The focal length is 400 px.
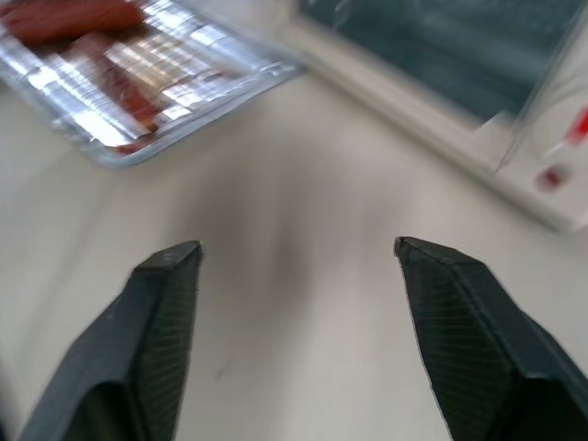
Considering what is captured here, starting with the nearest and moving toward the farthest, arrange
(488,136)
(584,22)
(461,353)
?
(461,353) → (584,22) → (488,136)

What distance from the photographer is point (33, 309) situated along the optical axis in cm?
22.6

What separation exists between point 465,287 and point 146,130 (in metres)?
0.253

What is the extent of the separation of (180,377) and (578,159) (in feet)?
0.830

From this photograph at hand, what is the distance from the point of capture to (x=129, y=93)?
0.299 metres

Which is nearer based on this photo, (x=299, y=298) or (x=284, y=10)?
(x=299, y=298)

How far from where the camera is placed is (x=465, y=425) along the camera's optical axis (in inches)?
2.72

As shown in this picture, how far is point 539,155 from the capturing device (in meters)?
0.250

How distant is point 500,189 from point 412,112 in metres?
0.085

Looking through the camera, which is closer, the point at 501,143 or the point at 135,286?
the point at 135,286

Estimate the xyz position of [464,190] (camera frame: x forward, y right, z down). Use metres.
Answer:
(0.306, 0.130, -0.023)

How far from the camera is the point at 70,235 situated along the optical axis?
259mm

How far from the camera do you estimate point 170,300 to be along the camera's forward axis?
2.82 inches

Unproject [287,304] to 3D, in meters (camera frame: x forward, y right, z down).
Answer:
(0.231, -0.004, 0.049)

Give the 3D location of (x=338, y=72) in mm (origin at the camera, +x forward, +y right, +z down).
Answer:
(330, 37, -123)

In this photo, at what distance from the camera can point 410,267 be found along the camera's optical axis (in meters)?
0.095

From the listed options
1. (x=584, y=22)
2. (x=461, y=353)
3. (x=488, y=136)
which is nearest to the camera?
(x=461, y=353)

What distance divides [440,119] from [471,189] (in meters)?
0.060

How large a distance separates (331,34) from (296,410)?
306 millimetres

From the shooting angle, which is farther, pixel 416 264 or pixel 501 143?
pixel 501 143

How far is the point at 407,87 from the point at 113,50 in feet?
0.815

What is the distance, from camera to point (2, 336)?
0.215 meters

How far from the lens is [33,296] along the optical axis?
0.758 feet
